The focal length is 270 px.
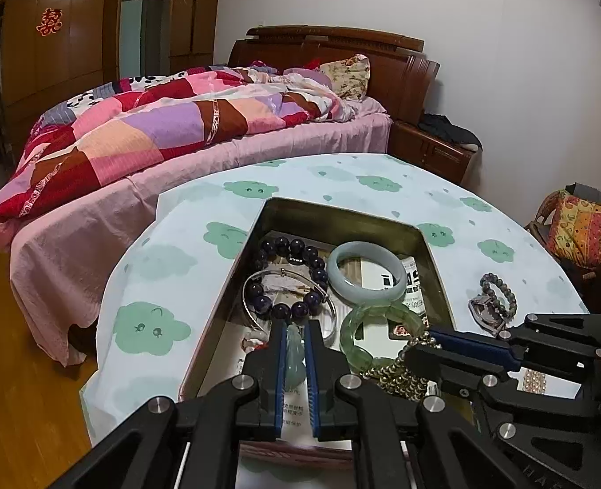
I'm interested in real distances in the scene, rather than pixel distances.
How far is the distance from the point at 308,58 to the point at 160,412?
2317 millimetres

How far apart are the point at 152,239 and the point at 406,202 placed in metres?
0.323

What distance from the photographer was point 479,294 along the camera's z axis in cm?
23.7

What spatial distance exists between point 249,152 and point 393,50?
1.442 metres

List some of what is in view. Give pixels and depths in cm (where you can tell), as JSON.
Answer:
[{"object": "brassy bead chain", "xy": [396, 374]}, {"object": "pale green pendant", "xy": [294, 358], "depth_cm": 11.5}, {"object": "grey bead bracelet", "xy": [498, 291]}, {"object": "green bracelet", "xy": [378, 329]}, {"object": "bed", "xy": [183, 129], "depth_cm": 73.7}, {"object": "open metal tin", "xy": [336, 211], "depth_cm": 24.6}]

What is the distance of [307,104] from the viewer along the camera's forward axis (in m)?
1.193

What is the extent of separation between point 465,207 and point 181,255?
1.342ft

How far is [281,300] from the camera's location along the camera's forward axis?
20.6cm

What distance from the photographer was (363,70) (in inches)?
59.85

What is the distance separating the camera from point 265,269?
0.758ft

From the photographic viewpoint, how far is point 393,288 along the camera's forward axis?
21.1cm

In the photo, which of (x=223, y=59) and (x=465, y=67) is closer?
(x=465, y=67)

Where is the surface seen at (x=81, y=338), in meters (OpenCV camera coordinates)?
(-0.698, 0.289, 0.622)

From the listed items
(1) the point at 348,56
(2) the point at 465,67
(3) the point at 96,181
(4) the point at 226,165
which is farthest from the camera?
(1) the point at 348,56

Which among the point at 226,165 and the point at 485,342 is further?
the point at 226,165

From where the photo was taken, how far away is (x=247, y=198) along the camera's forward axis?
0.309 m

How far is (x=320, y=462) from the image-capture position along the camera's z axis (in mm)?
100

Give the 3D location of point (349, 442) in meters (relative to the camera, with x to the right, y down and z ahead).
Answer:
(0.029, 0.111, 0.123)
